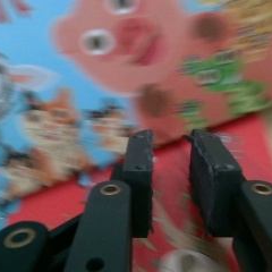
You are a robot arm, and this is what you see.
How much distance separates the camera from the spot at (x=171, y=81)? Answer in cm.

Roughly 11.6 cm from the viewpoint.

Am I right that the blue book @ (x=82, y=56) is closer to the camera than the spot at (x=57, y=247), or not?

no

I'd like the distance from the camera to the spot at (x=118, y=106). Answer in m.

Estimated at 0.117 m.

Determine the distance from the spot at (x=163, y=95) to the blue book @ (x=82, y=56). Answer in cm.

Straight line: 4.1 cm.

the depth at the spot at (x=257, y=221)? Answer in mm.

The depth is 53 mm.

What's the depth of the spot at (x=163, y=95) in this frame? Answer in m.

0.118 m, roughly.

